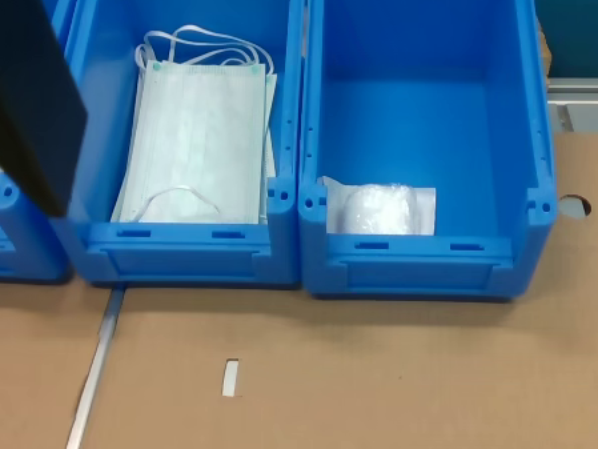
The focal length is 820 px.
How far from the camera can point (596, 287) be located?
0.566m

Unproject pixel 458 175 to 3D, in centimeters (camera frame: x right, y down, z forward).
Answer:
(12.2, -3.8, 62.1)

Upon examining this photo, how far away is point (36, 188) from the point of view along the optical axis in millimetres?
116

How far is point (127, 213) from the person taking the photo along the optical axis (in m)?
0.585

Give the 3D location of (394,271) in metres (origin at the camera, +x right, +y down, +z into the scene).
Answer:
(0.061, 0.030, 0.522)

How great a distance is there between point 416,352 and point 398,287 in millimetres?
44

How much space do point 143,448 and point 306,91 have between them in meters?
0.238

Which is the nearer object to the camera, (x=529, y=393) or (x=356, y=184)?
(x=529, y=393)

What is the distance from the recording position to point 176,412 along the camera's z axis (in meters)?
0.510

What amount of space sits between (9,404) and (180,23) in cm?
31.2

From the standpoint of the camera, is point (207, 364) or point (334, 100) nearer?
point (207, 364)

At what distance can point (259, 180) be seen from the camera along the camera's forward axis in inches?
23.80

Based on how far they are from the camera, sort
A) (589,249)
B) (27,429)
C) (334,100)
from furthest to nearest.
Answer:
(334,100) → (589,249) → (27,429)

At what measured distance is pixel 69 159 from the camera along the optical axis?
0.124m

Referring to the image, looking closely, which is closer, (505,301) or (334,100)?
(505,301)

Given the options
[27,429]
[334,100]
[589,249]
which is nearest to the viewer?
[27,429]

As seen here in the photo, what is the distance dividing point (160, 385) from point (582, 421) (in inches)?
10.27

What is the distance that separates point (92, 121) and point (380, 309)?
229mm

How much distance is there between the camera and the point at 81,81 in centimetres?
53.0

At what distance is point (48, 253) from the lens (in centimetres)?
54.0

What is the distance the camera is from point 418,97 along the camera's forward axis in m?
0.662

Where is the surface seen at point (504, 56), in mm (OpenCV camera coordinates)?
(146, -120, 581)

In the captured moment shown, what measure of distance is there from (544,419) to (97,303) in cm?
30.0
